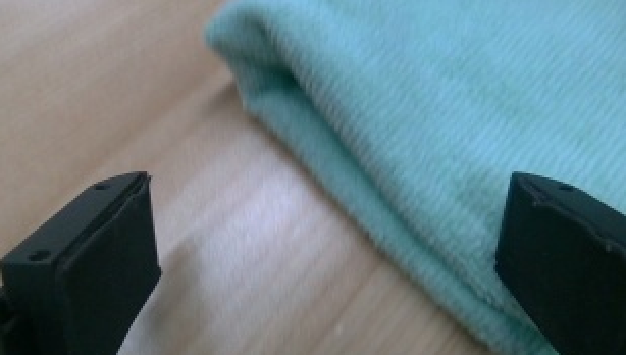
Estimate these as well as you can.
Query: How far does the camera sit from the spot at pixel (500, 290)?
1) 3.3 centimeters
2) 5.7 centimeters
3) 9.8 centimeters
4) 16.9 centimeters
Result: 3
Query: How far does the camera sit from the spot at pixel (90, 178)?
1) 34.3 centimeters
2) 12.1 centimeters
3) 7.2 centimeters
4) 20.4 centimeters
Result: 2
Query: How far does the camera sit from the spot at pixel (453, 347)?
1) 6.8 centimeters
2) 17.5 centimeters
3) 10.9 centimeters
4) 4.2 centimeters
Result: 3
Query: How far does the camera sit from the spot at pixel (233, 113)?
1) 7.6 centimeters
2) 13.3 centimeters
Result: 2
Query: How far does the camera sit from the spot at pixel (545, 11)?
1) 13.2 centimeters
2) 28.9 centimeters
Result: 1
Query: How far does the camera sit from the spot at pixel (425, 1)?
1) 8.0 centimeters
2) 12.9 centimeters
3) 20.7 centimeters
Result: 2
